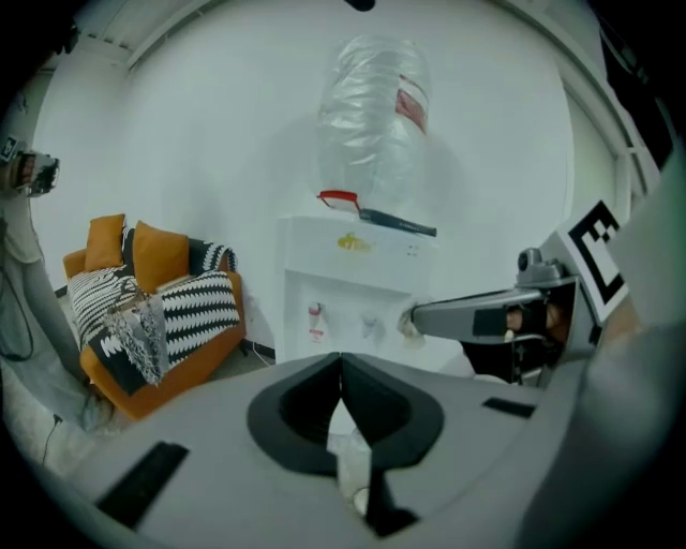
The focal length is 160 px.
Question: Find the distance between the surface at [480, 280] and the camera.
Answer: 57.0 cm.

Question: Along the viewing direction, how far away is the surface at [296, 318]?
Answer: 36.0 cm.

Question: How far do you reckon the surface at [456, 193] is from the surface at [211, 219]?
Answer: 103.5 cm.

